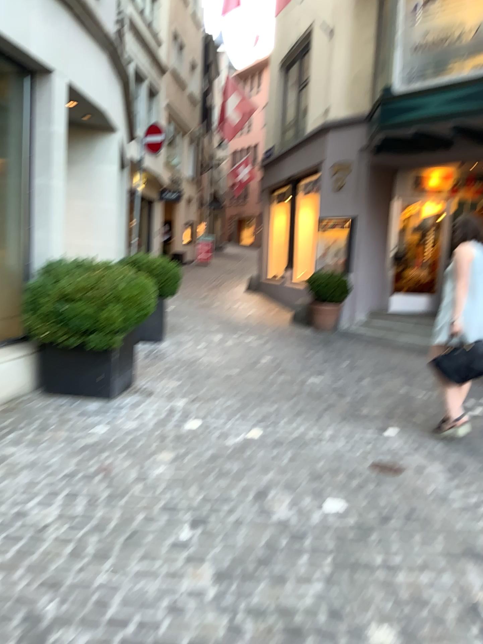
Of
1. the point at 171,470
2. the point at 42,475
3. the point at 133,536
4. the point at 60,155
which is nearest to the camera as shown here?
the point at 133,536

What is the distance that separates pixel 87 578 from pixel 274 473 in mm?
1437

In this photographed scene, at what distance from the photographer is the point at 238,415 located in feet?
14.2

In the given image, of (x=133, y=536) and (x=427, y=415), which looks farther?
(x=427, y=415)

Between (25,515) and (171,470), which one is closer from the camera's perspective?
(25,515)

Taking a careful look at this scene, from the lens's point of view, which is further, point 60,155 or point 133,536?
point 60,155

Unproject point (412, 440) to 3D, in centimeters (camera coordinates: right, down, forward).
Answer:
(120, 83, 377)

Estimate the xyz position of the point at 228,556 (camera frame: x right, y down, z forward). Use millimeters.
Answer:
(-56, 1044, 2395)

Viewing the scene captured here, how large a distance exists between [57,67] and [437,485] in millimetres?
4380

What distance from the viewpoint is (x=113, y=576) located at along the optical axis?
84.9 inches

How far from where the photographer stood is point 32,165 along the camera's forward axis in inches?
171

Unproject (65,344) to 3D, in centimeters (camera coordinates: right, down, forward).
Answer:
(-139, 18, 422)

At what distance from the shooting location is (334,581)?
228 centimetres

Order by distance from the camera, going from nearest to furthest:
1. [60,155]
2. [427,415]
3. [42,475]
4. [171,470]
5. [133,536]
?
[133,536]
[42,475]
[171,470]
[427,415]
[60,155]

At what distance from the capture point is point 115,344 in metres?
4.31

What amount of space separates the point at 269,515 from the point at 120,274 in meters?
2.52

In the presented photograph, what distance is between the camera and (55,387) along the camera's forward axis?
438cm

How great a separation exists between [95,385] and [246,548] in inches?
90.2

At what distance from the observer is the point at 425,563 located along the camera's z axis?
7.96ft

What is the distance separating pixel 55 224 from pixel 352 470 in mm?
3208

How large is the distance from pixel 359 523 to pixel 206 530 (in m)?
0.81

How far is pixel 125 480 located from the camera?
300 centimetres

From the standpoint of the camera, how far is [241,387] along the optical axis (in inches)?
193
